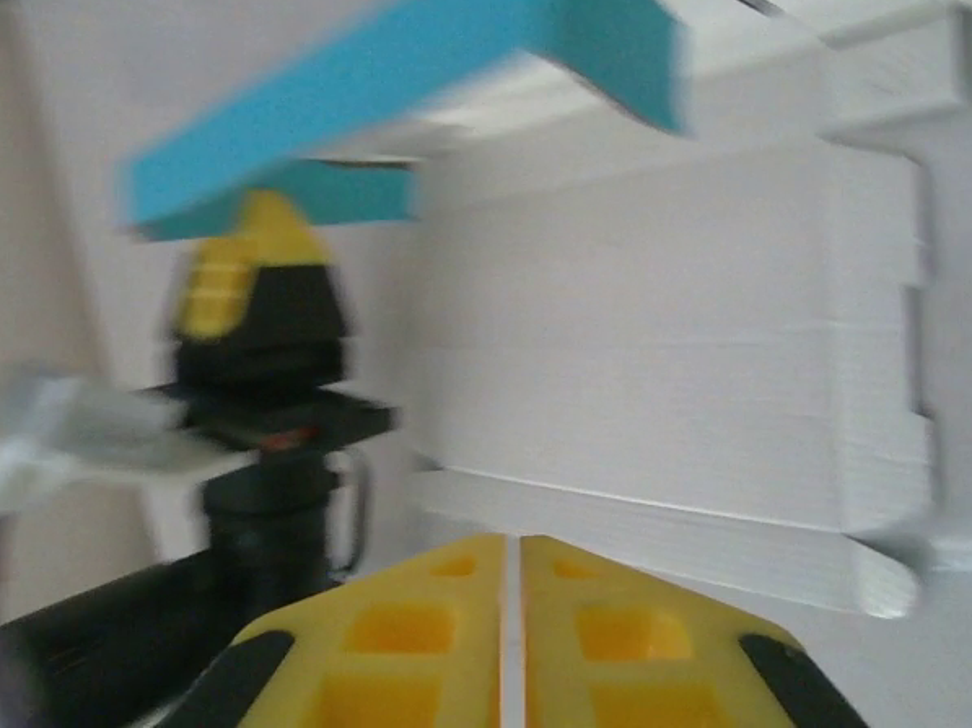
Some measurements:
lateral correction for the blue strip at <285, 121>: Left
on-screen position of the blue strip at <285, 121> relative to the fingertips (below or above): Above
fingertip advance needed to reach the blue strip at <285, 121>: 8.4 centimetres
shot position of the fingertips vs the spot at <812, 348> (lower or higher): Lower
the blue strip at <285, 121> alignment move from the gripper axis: Left by 5.3 centimetres / up by 5.1 centimetres
